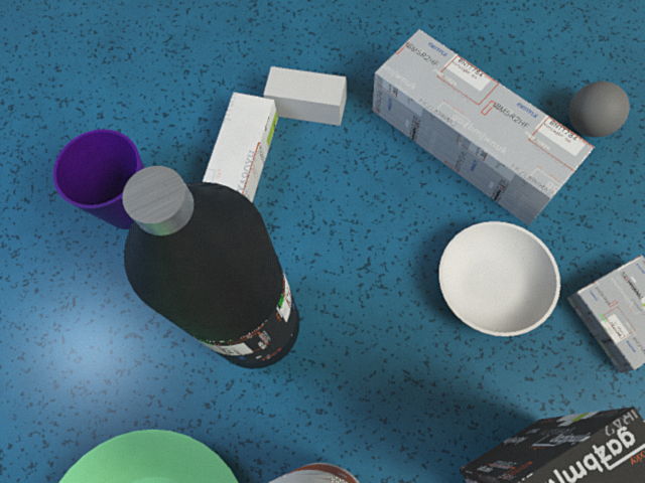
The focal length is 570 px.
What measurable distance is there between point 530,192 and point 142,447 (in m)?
0.425

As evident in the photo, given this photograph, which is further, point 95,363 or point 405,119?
point 405,119

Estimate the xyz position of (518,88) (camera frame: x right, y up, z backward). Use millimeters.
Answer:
(219, 172, -641)

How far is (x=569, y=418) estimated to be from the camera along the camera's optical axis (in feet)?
1.436

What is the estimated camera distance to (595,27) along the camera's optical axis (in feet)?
2.175

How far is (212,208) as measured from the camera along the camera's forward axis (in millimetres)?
305

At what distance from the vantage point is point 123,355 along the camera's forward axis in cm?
56.0

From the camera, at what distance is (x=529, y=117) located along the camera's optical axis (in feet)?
1.798

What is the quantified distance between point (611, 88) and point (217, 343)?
0.458 meters

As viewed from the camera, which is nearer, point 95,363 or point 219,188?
point 219,188

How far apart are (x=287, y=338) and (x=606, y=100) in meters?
0.390

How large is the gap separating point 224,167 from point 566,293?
36.2 centimetres

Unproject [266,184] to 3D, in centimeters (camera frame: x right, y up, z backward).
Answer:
(-6.0, 6.1, -61.5)

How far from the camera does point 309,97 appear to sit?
602mm

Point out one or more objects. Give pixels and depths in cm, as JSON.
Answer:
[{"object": "box", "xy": [617, 313], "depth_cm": 52.4}, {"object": "block", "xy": [306, 95], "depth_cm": 60.3}, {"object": "bottle", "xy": [209, 267], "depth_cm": 30.8}]

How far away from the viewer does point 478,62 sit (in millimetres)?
654

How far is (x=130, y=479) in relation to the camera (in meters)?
0.516

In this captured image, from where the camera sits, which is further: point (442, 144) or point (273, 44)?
point (273, 44)
